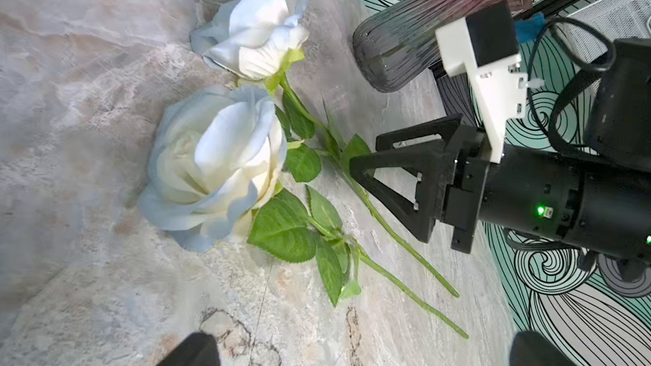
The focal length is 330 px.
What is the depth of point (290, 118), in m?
0.28
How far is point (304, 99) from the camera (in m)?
0.32
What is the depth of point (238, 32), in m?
0.21
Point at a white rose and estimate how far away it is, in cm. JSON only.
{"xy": [216, 159], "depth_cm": 15.3}
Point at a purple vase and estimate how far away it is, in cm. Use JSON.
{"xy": [393, 38], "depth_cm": 43.5}
